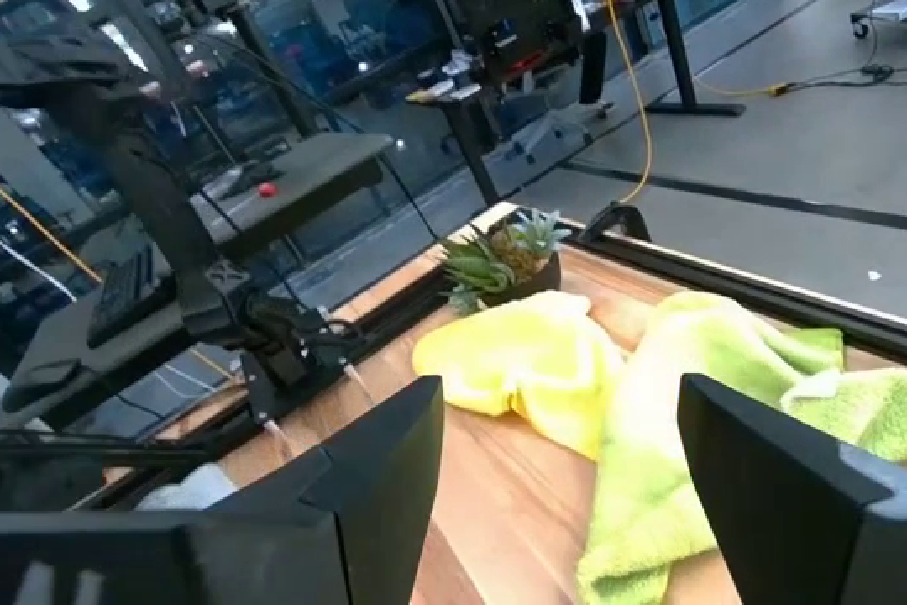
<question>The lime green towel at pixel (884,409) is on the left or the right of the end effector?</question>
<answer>right</answer>
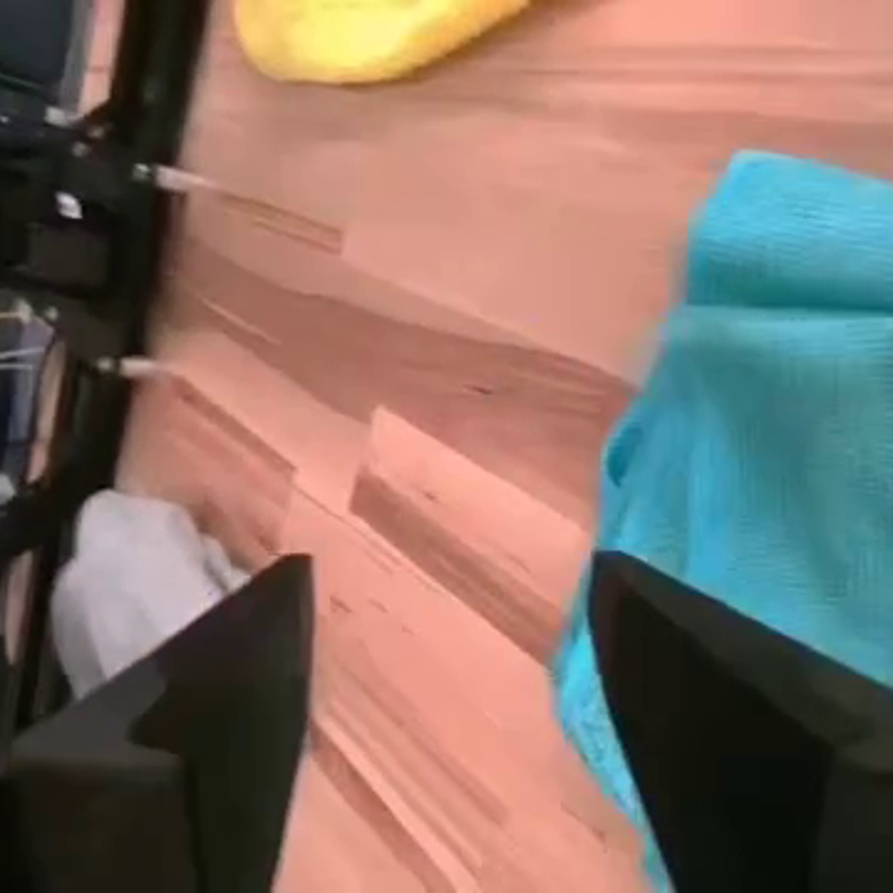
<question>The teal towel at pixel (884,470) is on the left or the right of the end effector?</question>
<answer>right</answer>
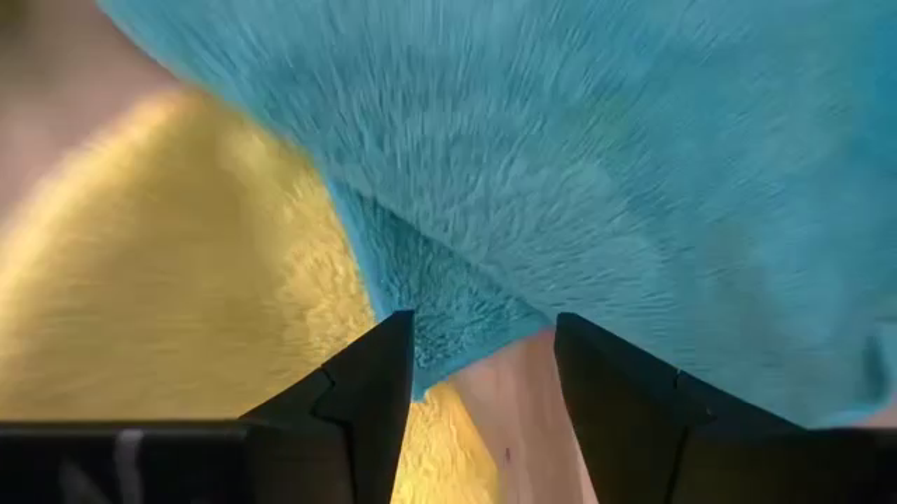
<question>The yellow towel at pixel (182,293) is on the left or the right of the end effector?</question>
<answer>left</answer>
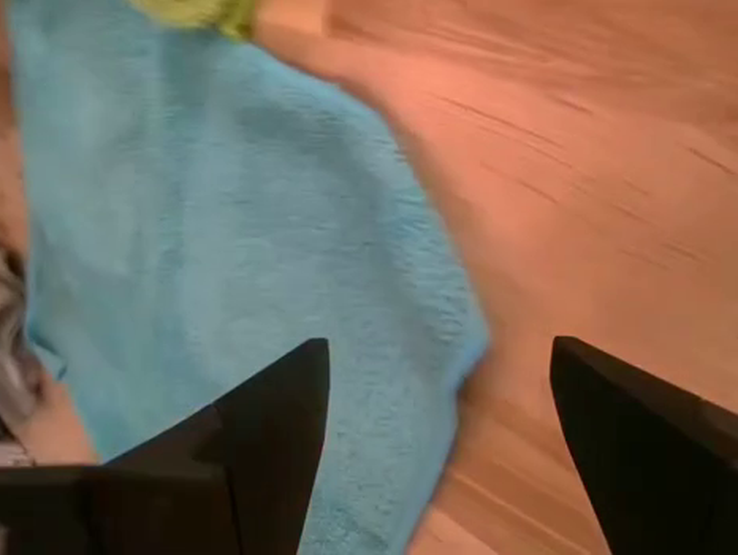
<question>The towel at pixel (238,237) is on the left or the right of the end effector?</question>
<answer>left</answer>
